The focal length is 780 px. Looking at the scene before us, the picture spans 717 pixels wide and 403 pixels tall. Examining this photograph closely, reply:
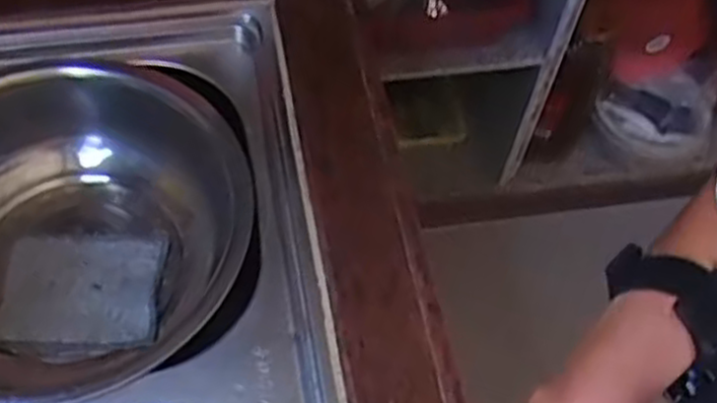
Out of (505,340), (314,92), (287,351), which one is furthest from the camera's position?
(505,340)

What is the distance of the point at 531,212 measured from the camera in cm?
160.7

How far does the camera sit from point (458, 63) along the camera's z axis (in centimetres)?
122.2

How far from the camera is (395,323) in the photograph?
1.841 feet

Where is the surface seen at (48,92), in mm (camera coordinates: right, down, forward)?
(-268, -95, 667)

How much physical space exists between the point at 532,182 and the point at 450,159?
0.647 ft

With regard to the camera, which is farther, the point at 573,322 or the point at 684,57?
the point at 573,322

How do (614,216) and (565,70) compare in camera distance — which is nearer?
(565,70)

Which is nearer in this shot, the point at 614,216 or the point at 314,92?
the point at 314,92

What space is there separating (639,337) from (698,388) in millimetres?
48

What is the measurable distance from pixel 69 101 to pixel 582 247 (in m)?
1.247

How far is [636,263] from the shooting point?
38.4cm

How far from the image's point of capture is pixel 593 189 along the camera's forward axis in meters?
1.602

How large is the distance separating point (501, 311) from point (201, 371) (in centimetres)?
123.1

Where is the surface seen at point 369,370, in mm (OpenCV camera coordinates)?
(7, 117, 538)

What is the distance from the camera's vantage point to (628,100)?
1.549m

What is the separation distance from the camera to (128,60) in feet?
2.337

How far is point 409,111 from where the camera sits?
5.071 ft

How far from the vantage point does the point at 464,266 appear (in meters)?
1.653

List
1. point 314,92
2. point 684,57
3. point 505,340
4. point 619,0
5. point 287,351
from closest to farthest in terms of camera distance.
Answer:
point 287,351 < point 314,92 < point 619,0 < point 684,57 < point 505,340

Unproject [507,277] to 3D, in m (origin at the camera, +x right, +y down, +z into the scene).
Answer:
(0.320, 0.163, 1.686)

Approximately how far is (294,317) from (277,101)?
0.201 m
